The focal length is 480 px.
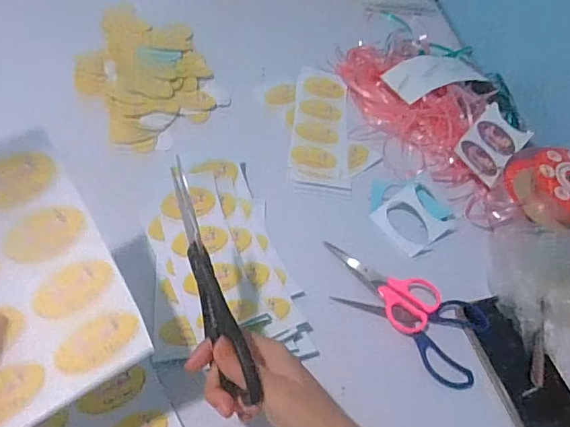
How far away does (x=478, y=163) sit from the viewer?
0.685 metres

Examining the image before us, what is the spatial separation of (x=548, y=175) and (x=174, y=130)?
0.478m

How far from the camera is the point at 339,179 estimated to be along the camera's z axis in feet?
2.130

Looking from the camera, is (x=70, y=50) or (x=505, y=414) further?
(x=70, y=50)

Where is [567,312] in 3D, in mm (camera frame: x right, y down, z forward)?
(316, 110, 558)

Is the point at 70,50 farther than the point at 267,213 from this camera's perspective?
Yes

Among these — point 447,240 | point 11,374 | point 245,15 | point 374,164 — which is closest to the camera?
point 11,374

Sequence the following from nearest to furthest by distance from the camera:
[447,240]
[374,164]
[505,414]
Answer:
[505,414]
[447,240]
[374,164]

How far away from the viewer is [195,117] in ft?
2.179

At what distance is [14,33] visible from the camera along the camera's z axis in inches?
28.05

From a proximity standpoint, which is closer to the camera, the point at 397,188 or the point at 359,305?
the point at 359,305

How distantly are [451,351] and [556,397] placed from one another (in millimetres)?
112

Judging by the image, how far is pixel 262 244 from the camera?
561mm

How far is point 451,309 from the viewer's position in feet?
1.820

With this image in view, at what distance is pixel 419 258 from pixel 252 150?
25.6 cm

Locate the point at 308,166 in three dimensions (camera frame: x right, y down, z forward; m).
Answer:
(0.031, -0.064, 0.653)

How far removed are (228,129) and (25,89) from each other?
30.3 cm

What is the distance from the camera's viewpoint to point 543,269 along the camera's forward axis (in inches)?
22.63

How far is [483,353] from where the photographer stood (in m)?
0.528

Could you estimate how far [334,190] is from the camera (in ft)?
2.083

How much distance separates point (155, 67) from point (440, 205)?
1.433ft

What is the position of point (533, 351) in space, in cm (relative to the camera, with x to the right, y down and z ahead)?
(27.1, 15.0, 54.2)

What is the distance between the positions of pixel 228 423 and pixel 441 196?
398 mm
